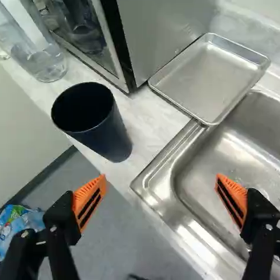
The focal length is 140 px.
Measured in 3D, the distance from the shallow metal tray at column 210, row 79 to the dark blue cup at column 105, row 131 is 0.378 metres.
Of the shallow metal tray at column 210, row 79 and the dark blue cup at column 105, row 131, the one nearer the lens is the dark blue cup.
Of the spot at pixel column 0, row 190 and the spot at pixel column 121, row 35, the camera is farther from the spot at pixel column 0, row 190.
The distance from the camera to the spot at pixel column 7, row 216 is 1.038 metres.
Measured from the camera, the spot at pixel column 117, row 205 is 1.110 metres away.
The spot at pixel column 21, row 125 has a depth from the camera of 1.008 metres.
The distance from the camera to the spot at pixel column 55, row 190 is 1.260 metres.
